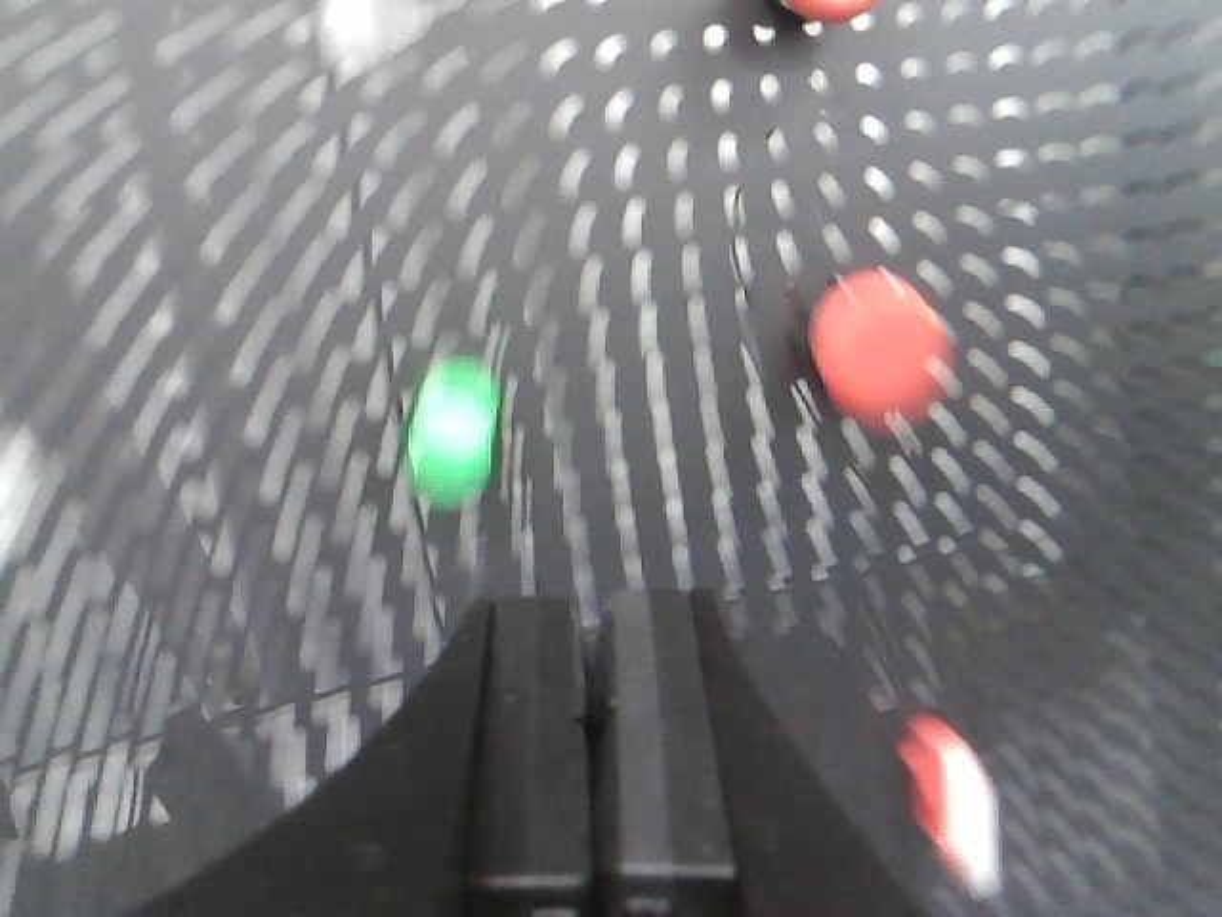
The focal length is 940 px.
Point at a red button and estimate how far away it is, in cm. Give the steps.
Pixel: (879, 344)
Edge pixels: (830, 398), (926, 302)
Span in pixels = sqrt((926 - 830)^2 + (398 - 302)^2) = 136 px
Physical span ≈ 3.7 cm
Depth = focal length * physical span / span in pixels = 940 * 3.7 / 136 = 25.6 cm
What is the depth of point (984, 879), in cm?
32.4
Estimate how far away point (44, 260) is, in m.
0.237
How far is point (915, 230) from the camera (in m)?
0.274
